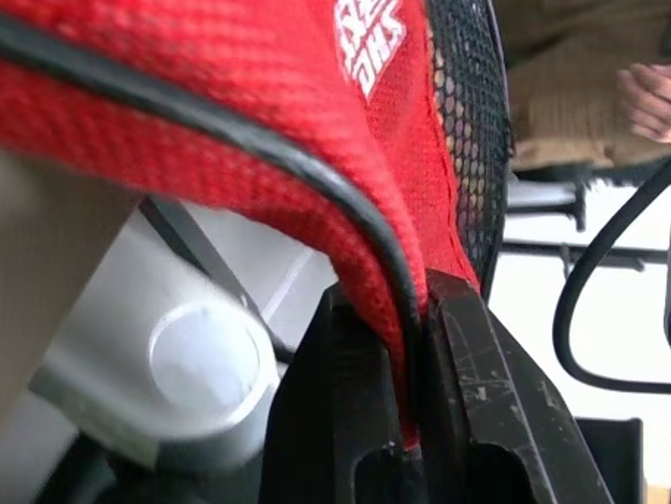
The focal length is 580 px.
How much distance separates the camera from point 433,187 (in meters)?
0.22

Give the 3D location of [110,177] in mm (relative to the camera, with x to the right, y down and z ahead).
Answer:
(-26, -9, 66)

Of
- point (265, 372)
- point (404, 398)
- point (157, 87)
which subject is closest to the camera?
point (157, 87)

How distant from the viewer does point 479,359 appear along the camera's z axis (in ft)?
0.23

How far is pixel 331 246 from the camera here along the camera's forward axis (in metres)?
0.07

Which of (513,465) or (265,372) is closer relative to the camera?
(513,465)

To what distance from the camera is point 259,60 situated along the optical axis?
60 mm

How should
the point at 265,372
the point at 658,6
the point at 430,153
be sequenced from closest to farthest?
the point at 430,153
the point at 265,372
the point at 658,6

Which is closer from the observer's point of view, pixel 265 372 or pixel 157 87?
pixel 157 87

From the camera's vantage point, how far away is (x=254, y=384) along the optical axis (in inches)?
12.35

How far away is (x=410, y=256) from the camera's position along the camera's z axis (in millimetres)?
72

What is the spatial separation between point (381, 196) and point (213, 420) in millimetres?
263

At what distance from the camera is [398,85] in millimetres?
186

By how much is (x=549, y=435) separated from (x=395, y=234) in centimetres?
2.8

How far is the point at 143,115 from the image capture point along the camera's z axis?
0.06 meters

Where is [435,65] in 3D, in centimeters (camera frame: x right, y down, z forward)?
(4.3, -8.0, 24.4)

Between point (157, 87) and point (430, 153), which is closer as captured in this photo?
point (157, 87)

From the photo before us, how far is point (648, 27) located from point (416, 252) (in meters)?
1.02

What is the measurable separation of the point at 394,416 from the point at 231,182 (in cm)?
3.2

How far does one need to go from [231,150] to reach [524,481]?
0.04 meters

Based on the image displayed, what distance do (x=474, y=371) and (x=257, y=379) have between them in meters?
0.26

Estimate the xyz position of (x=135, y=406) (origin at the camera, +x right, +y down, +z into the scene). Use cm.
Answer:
(-9.7, 7.5, 28.3)

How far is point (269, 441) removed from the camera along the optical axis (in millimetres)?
70
